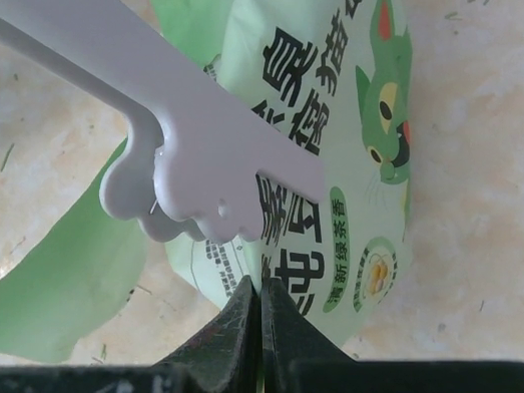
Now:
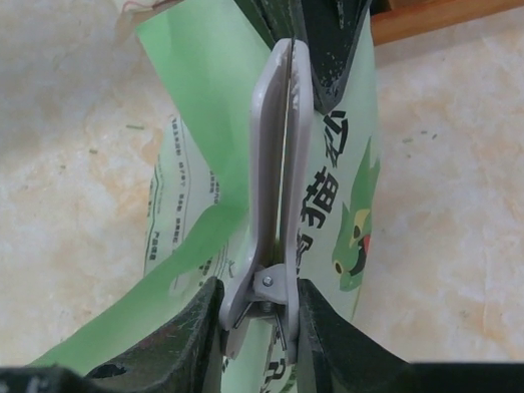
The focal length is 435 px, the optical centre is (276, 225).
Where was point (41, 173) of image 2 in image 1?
[74, 137]
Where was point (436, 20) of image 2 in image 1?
out of view
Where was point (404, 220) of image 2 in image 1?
[460, 108]
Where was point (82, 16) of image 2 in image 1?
out of view
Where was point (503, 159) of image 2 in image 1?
out of view
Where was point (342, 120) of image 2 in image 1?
moved
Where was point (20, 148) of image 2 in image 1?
[54, 117]
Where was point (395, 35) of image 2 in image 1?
out of view
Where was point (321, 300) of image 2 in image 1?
on the gripper
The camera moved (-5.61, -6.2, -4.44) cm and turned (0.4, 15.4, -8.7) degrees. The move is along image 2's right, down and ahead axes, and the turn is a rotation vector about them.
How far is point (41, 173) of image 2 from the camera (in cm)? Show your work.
In image 1: (74, 137)
Lens distortion: small
Corrected for the turn = (74, 137) rotated by (-0.4, -15.4, 8.7) degrees = (-72, 80)
Disparity in x = -72 - 41 = -113 px
Pixels from centre = -72 - 276 = -348 px
Depth = (focal length * move right - pixels from centre * move ahead) / disparity = (435 * (-5.61) - (-348) * (-4.44)) / (-113) = (-2440.35 - 1545.12) / (-113) = -3985.47 / (-113) = 35.3 cm
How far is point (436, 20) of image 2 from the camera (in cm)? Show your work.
In image 1: out of view, so can't triangulate
Depth by eye: about 38.0 cm
